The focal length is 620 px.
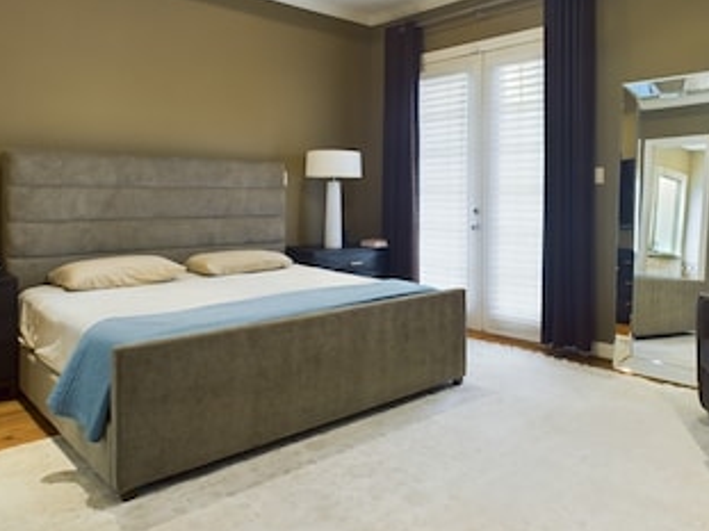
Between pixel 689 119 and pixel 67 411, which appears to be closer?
pixel 67 411

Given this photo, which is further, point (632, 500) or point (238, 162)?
point (238, 162)

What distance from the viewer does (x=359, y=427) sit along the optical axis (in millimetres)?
3228

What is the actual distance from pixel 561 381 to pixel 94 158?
3357mm

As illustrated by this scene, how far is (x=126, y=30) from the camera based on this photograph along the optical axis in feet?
14.7

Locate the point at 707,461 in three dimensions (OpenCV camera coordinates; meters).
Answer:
(1.57, 0.85, 2.67)

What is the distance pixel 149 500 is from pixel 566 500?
5.23 ft

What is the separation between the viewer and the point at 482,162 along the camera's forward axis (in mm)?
5072

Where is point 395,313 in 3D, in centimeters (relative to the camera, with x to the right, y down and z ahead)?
(25, 24, 337)

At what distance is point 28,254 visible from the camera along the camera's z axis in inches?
161

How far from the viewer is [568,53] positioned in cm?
416

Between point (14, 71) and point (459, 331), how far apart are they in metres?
3.25

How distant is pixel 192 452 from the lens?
2.73m

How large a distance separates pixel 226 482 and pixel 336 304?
956 millimetres

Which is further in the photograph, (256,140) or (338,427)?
(256,140)

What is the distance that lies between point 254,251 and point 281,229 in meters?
0.50

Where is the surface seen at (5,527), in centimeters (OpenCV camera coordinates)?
(-118, 89, 245)

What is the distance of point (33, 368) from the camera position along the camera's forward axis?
140 inches

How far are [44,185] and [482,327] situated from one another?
3.40 meters

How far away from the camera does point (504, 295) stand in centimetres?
502

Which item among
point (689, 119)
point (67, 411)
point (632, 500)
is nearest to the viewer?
point (632, 500)

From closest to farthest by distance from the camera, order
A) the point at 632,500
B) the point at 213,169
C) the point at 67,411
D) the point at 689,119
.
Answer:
the point at 632,500 < the point at 67,411 < the point at 689,119 < the point at 213,169

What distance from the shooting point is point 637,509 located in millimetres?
2317
